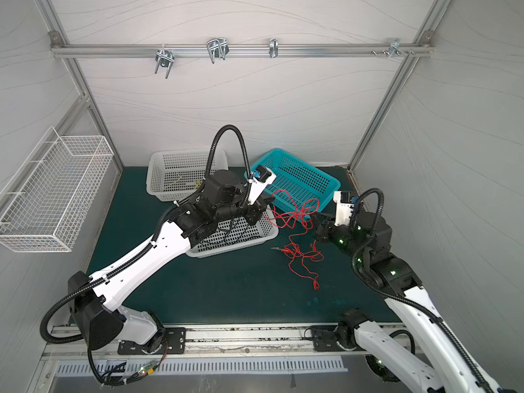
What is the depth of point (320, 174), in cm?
109.3
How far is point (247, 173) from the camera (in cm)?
55.5
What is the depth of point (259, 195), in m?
0.58
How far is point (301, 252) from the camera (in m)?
0.90
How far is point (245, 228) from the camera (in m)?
1.01
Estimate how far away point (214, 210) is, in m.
0.52
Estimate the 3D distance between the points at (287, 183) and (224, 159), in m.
0.33
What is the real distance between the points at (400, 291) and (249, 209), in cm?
34.2
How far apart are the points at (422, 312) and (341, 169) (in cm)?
90.6
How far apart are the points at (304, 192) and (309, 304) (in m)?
0.51
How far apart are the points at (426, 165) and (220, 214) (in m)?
0.76
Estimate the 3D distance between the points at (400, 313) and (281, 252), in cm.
47.1
